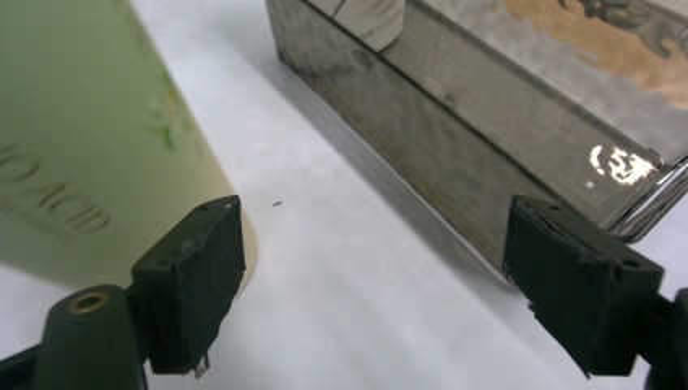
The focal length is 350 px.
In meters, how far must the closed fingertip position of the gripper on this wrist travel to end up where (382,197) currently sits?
0.114

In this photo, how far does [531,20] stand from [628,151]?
11.5 cm

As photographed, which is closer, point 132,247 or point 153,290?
point 153,290

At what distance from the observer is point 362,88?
207 mm

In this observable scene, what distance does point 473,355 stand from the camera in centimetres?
17.9

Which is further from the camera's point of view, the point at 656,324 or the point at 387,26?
the point at 387,26

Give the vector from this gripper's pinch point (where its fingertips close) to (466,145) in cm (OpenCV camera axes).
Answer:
(4.7, -2.9, 4.6)

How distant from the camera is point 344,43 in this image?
0.194 meters

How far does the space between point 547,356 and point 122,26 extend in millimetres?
219

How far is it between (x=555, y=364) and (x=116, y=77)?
21.6 cm

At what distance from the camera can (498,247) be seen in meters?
0.182

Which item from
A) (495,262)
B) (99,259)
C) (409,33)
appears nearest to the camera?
(99,259)

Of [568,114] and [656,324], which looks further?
[568,114]

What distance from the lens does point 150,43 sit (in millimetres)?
94

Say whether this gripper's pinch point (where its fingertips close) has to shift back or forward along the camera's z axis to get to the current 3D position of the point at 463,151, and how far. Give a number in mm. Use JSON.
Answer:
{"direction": "forward", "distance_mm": 50}

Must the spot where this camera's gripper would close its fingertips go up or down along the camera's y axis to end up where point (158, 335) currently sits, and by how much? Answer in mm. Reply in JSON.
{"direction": "down", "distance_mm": 20}

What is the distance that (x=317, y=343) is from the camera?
183 millimetres

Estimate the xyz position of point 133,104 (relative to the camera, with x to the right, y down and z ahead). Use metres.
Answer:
(-0.052, -0.022, 0.087)

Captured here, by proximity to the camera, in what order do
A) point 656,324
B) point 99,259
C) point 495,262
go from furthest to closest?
point 495,262 → point 99,259 → point 656,324

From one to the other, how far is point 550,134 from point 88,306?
27.4 centimetres

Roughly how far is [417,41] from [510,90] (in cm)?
8.7

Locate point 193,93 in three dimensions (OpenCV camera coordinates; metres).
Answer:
(-0.117, -0.079, 0.275)

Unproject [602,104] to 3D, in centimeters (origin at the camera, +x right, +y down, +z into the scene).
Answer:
(18.3, -6.3, 24.7)

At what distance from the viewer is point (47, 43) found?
0.065 metres

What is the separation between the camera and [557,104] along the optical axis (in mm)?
260

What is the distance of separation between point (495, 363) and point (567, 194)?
0.386 ft

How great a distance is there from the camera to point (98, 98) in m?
0.077
